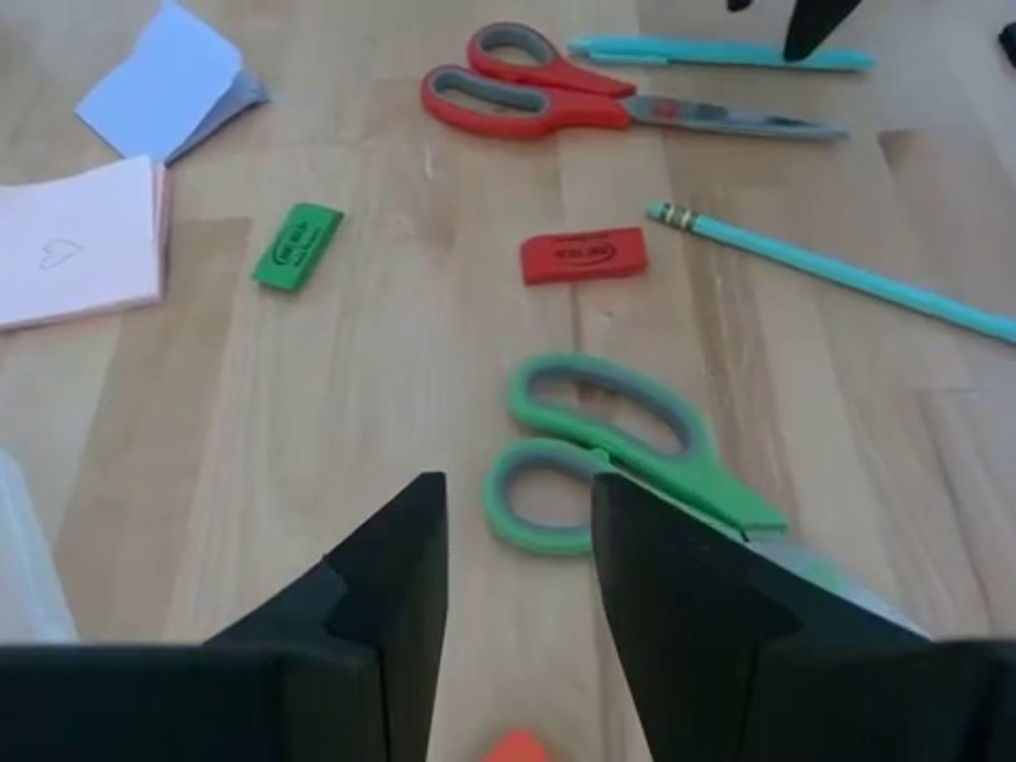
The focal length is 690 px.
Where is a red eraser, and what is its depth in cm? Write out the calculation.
Position in the image: (604, 252)
Edges: (521, 261), (643, 250)
Span in the image = sqrt((643 - 521)^2 + (261 - 250)^2) = 122 px
Actual span: about 4.9 cm
Distance from the camera = focal length * actual span / span in the image = 690 * 4.9 / 122 = 27.7 cm
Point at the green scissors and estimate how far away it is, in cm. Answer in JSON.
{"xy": [688, 475], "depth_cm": 22.4}
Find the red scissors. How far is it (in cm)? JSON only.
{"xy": [561, 96], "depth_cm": 31.9}
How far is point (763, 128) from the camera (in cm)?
30.6
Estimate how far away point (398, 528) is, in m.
0.084
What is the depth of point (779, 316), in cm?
26.0
